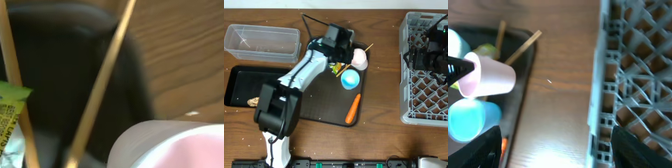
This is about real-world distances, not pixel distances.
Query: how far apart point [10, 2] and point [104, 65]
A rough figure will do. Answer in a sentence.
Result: Measured in 3D, the distance from point [10, 2] to point [104, 65] is 8 centimetres.
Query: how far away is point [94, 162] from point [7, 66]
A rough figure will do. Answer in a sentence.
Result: Point [7, 66] and point [94, 162] are 9 centimetres apart.
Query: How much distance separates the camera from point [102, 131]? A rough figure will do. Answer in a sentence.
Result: The estimated depth of point [102, 131] from the camera is 19 centimetres.
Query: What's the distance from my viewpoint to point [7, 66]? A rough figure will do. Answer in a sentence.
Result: Point [7, 66] sits 15 centimetres from the camera.
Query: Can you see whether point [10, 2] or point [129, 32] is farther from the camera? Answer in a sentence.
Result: Of the two, point [10, 2] and point [129, 32], the farther is point [129, 32].
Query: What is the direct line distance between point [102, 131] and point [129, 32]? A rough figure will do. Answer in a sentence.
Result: The Euclidean distance from point [102, 131] to point [129, 32] measures 9 centimetres.
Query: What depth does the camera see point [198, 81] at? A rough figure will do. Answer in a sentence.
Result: Point [198, 81] has a depth from the camera of 24 centimetres.
